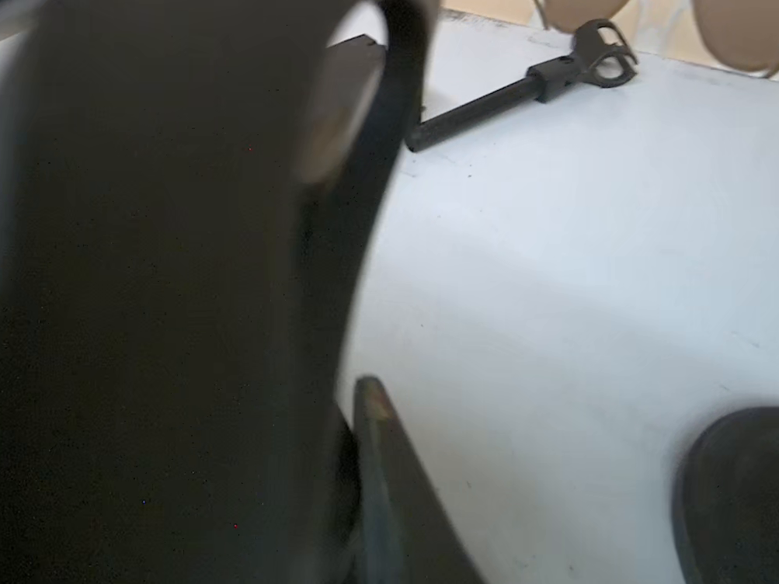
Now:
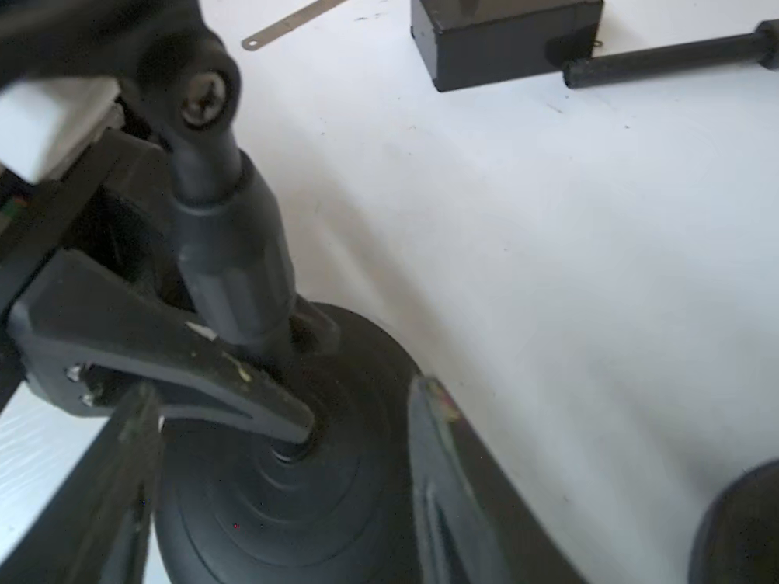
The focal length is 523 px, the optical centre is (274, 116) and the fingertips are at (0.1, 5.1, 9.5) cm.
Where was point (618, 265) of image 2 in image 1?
[514, 302]
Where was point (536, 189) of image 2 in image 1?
[425, 253]
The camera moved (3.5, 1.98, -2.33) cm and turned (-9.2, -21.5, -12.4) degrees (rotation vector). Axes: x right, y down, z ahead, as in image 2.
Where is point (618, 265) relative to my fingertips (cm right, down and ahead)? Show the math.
Same point in image 1: (514, 302)
Lens distortion: small
Without the rotation = (514, 302) rotated by (9.2, 21.5, 12.4) degrees = (736, 329)
Parallax in x = 736 - 618 = 118 px
Pixels from centre = 736 - 274 = 462 px
Depth = (focal length * move right - pixels from centre * move ahead) / parallax = (523 * 3.5 - 462 * (-2.33)) / 118 = (1830.5 - (-1076.46)) / 118 = 2906.96 / 118 = 24.6 cm
Right of the camera: about 16.1 cm
Down from the camera: about 6.6 cm
From the fingertips = (right, down, depth) - fingertips = (16.1, 6.6, 24.6) - (0.1, 5.1, 9.5) = (16.0, 1.5, 15.1) cm
Is that point where the fingertips would close? no
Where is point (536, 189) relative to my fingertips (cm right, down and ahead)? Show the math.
Same point in image 1: (425, 253)
Lens distortion: small
Without the rotation = (425, 253) rotated by (9.2, 21.5, 12.4) degrees = (631, 240)
Parallax in x = 631 - 536 = 95 px
Pixels from centre = 631 - 274 = 357 px
Depth = (focal length * move right - pixels from centre * move ahead) / parallax = (523 * 3.5 - 357 * (-2.33)) / 95 = (1830.5 - (-831.81)) / 95 = 2662.31 / 95 = 28.0 cm
Right of the camera: about 14.0 cm
Down from the camera: about 3.6 cm
From the fingertips = (right, down, depth) - fingertips = (14.0, 3.6, 28.0) - (0.1, 5.1, 9.5) = (13.9, -1.5, 18.5) cm
Is that point where the fingertips would close? no
